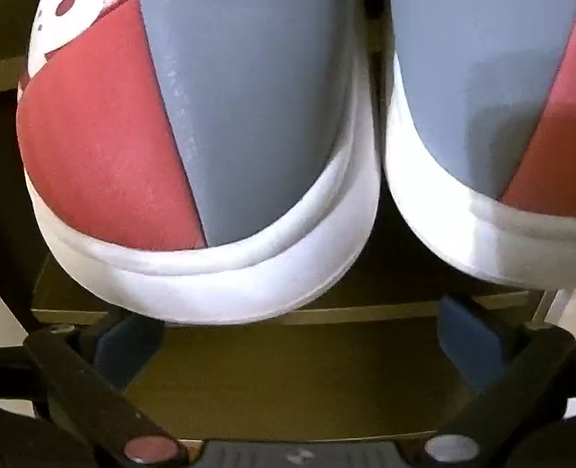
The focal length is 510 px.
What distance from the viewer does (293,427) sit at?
1.701 ft

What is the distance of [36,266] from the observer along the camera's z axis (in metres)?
0.40

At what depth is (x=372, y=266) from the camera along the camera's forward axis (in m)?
0.39

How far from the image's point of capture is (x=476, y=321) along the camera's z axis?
0.410ft

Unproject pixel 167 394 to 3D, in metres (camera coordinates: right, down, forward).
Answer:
(-0.135, 0.182, 0.552)

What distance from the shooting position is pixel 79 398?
2.98 inches

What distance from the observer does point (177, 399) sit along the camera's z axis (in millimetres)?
548

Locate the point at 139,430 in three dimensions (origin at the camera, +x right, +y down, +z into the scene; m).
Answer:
(-0.021, 0.029, 0.068)

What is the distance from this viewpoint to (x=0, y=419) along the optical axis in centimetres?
6.4

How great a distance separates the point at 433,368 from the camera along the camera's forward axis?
54.0cm

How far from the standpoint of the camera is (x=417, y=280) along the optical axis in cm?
37.4

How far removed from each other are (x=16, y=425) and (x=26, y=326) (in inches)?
14.23

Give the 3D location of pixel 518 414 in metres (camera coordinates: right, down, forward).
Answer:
(0.034, 0.028, 0.069)
